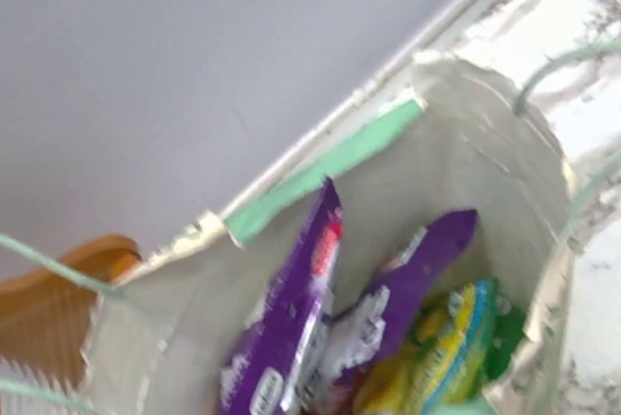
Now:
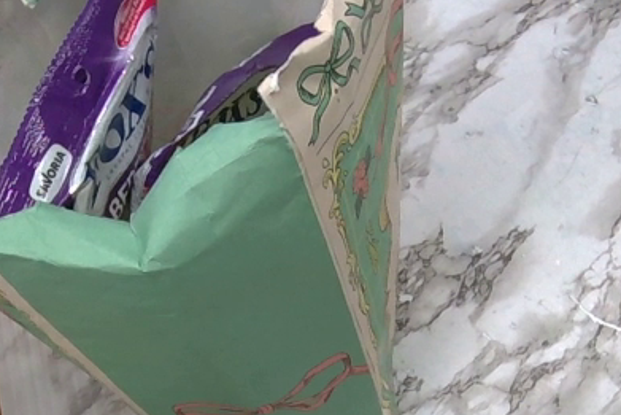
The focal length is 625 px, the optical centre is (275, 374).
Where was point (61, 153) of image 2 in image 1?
[274, 377]
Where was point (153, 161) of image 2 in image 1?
[343, 367]
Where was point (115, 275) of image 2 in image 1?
out of view
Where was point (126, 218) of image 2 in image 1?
[311, 403]
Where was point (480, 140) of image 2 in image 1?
[607, 273]
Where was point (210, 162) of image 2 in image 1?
out of view
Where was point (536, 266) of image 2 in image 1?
out of view
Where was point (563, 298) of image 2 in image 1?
out of view
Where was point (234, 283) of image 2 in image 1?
out of view
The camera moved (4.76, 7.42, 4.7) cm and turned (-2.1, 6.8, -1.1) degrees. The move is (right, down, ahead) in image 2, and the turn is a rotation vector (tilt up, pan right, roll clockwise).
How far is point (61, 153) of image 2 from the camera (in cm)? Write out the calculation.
Match in image 1: (274, 377)
Lens distortion: small
With the camera's turn undone = (274, 377) rotated by (2.1, -6.8, 1.1) degrees = (200, 353)
Parallax in y = 353 - 153 = 200 px
Pixels from centre = 353 - 374 = -21 px
Depth = (focal length × move down - pixels from centre × move ahead) / parallax = (625 × 7.42 - (-21) × 4.7) / 200 = (4637.5 - (-98.7)) / 200 = 4736.2 / 200 = 23.7 cm
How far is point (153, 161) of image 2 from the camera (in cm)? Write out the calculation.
Match in image 1: (343, 367)
Lens distortion: small
With the camera's turn undone = (343, 367) rotated by (2.1, -6.8, 1.1) degrees = (269, 345)
Parallax in y = 345 - 161 = 184 px
Pixels from centre = 345 - 374 = -29 px
Depth = (focal length × move down - pixels from centre × move ahead) / parallax = (625 × 7.42 - (-29) × 4.7) / 184 = (4637.5 - (-136.3)) / 184 = 4773.8 / 184 = 25.9 cm
